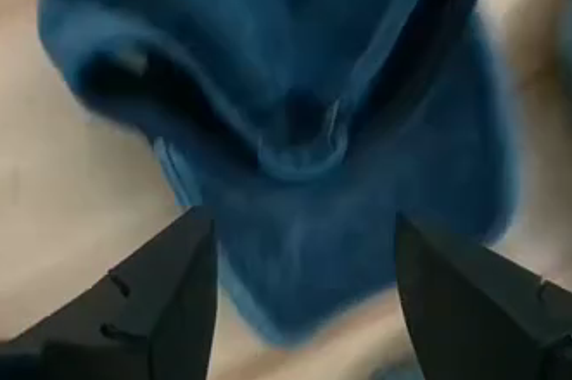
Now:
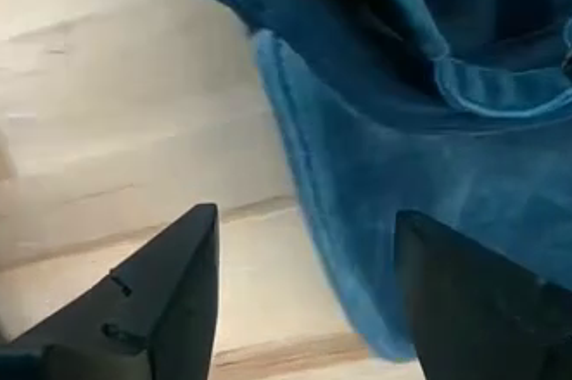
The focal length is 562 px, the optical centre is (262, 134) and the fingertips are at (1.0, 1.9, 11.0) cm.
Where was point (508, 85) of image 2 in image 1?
[308, 155]
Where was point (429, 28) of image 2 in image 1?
[248, 131]
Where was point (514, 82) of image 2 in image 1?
[310, 152]
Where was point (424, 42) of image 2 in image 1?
[248, 140]
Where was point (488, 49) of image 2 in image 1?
[292, 138]
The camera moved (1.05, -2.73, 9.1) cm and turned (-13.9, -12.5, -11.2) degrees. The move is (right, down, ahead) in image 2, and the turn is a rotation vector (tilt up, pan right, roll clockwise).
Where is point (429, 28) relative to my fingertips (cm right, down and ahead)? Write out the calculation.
In image 1: (248, 131)
Lens distortion: small
Corrected for the turn = (248, 131) rotated by (13.9, 12.5, 11.2) degrees = (388, 0)
Shift in x = 388 - 429 = -41 px
Pixels from centre = 388 - 262 = 126 px
Depth = (focal length * move right - pixels from centre * move ahead) / shift = (562 * 1.05 - 126 * 9.1) / (-41) = (590.1 - 1146.6) / (-41) = -556.5 / (-41) = 13.6 cm
Right of the camera = (x - centre x) * depth / focal length = (429 - 262) * 13.6 / 562 = 4.0 cm
Down from the camera = (y - centre y) * depth / focal length = (28 - 134) * 13.6 / 562 = -2.6 cm
Offset = (right, down, depth) - fingertips = (4.0, -2.6, 13.6) - (1.0, 1.9, 11.0) = (3.0, -4.5, 2.6) cm
Between the fingers? no
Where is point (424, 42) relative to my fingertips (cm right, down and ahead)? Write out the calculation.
In image 1: (248, 140)
Lens distortion: small
Corrected for the turn = (248, 140) rotated by (13.9, 12.5, 11.2) degrees = (386, 10)
Shift in x = 386 - 424 = -38 px
Pixels from centre = 386 - 262 = 124 px
Depth = (focal length * move right - pixels from centre * move ahead) / shift = (562 * 1.05 - 124 * 9.1) / (-38) = (590.1 - 1128.4) / (-38) = -538.3 / (-38) = 14.2 cm
Right of the camera = (x - centre x) * depth / focal length = (424 - 262) * 14.2 / 562 = 4.1 cm
Down from the camera = (y - centre y) * depth / focal length = (42 - 134) * 14.2 / 562 = -2.3 cm
Offset = (right, down, depth) - fingertips = (4.1, -2.3, 14.2) - (1.0, 1.9, 11.0) = (3.1, -4.2, 3.2) cm
Between the fingers? no
